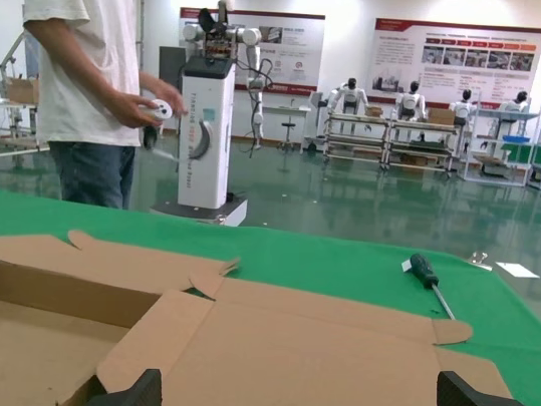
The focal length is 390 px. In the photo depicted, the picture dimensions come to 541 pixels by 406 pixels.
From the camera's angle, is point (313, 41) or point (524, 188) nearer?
point (524, 188)

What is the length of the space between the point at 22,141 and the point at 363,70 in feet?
16.966

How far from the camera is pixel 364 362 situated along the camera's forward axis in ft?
1.181

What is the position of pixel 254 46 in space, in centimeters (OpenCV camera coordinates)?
(-11.0, -106.3, 270.4)

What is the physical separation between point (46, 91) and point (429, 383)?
114.7cm

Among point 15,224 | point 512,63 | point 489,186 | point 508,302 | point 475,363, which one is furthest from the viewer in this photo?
point 512,63

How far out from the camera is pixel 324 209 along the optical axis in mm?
3917

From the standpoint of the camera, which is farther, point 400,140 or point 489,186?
point 400,140

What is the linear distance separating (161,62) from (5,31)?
217.2 cm

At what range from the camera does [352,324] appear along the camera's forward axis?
413 mm

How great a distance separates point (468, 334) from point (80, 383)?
1.332 ft

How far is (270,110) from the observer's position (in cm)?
688.1

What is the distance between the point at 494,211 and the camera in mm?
4503

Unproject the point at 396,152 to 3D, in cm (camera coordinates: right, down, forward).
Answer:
(205.4, -81.2, 642.5)

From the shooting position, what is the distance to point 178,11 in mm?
6805

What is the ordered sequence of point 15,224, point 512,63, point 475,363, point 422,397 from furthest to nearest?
point 512,63 → point 15,224 → point 475,363 → point 422,397

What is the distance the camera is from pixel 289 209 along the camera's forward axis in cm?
380.5

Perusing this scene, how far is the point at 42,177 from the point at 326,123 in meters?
4.268

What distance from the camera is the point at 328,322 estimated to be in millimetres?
411

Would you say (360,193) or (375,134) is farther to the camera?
(375,134)

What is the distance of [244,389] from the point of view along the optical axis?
31.0cm

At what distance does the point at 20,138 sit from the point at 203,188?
11.699 feet

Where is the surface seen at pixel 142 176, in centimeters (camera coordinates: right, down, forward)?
(-139.5, -28.1, 427.4)
